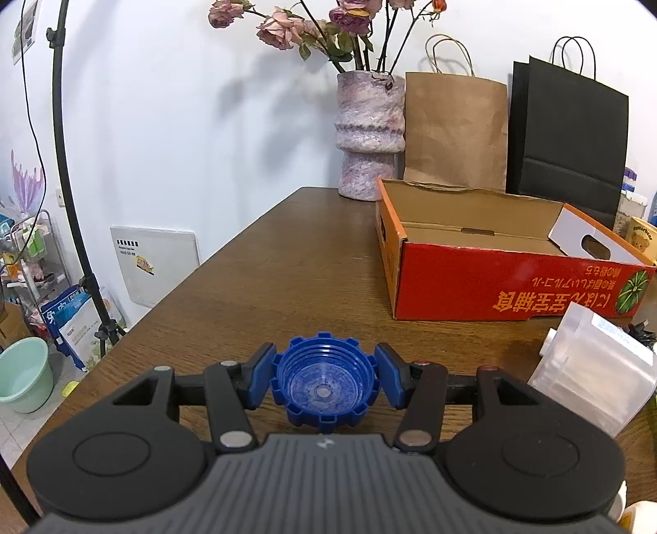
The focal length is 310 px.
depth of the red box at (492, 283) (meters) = 0.223
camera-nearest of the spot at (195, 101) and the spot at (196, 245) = spot at (195, 101)
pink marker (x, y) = Not visible
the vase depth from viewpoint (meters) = 0.494
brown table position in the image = (267, 267)
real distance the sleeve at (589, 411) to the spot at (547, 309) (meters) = Not in view
